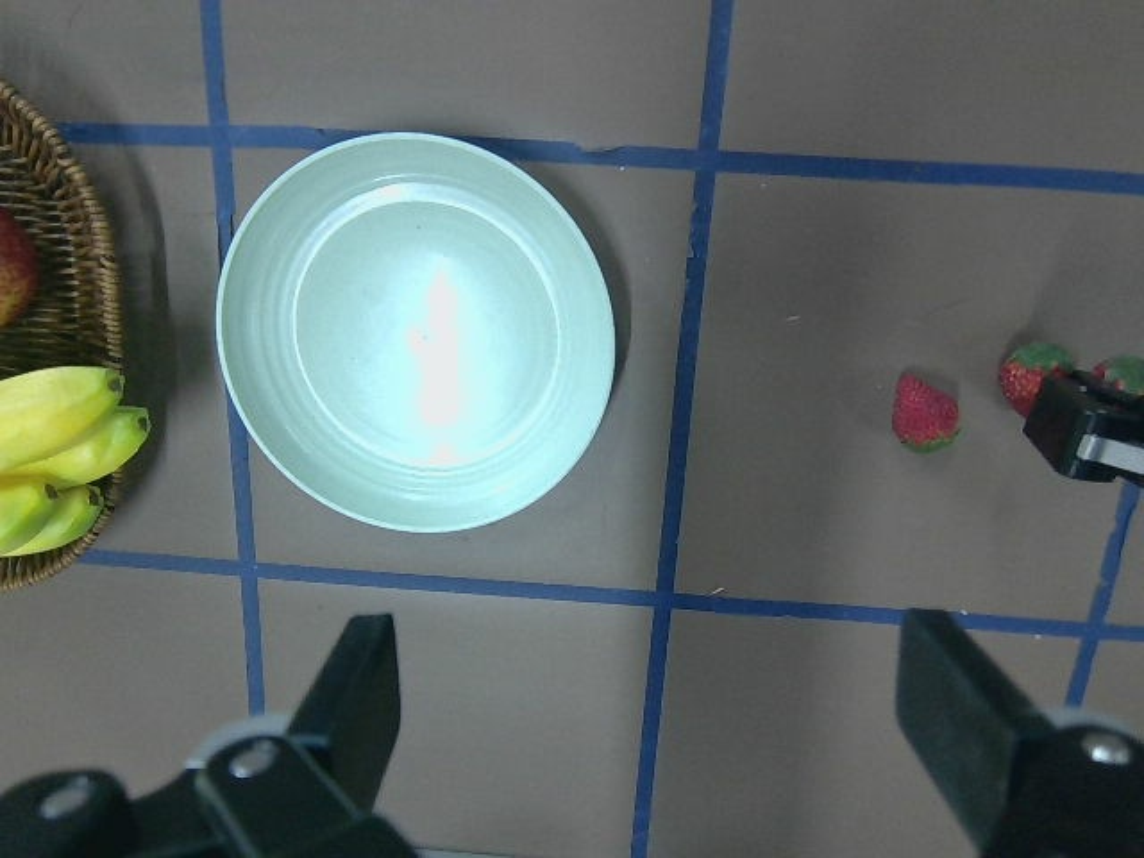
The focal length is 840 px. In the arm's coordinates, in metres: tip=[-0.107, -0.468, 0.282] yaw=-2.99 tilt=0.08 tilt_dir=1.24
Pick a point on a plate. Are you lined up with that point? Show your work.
Plate: at (415, 317)
Going straight down, the gripper lands at: (639, 352)
Offset right in the image ≈ -0.113 m
Offset up in the image ≈ 0.021 m
Image right, in the arm's axes = (cos(yaw), sin(yaw)) = (cos(-2.99), sin(-2.99)) = (-0.989, -0.151)
Image up, in the arm's axes = (-sin(yaw), cos(yaw)) = (0.151, -0.989)
Move = offset right × image right + offset up × image up = -0.113 × (-0.989, -0.151) + 0.021 × (0.151, -0.989) = (0.115, -0.004) m
New position = tip + move = (-0.107, -0.468) + (0.115, -0.004) = (0.008, -0.472) m
Distance to move = √(0.115² + (-0.004)²) = 0.115 m
Lined up (within 0.02 m)? 0.115 ≥ 0.02, so no
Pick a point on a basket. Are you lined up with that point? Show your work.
Basket: at (74, 322)
Going straight down, the gripper lands at: (639, 352)
Offset right in the image ≈ -0.291 m
Offset up in the image ≈ 0.021 m
Image right, in the arm's axes = (cos(yaw), sin(yaw)) = (cos(-2.99), sin(-2.99)) = (-0.989, -0.151)
Image up, in the arm's axes = (-sin(yaw), cos(yaw)) = (0.151, -0.989)
Move = offset right × image right + offset up × image up = -0.291 × (-0.989, -0.151) + 0.021 × (0.151, -0.989) = (0.291, 0.023) m
New position = tip + move = (-0.107, -0.468) + (0.291, 0.023) = (0.184, -0.445) m
Distance to move = √(0.291² + 0.023²) = 0.292 m
Lined up (within 0.02 m)? 0.292 ≥ 0.02, so no
